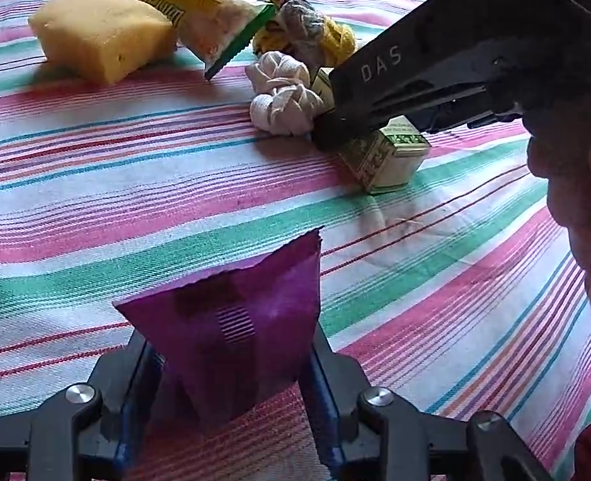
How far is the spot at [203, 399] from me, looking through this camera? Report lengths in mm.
It's 88 mm away.
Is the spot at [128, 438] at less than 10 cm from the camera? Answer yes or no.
yes
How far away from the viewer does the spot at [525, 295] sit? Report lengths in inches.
Roughly 7.3 in from the viewpoint.
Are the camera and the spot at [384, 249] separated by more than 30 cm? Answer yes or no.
no
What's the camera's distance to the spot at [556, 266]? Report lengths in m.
Estimated at 0.212 m.
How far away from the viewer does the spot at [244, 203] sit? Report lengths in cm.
Roughly 16.0 cm from the viewpoint.
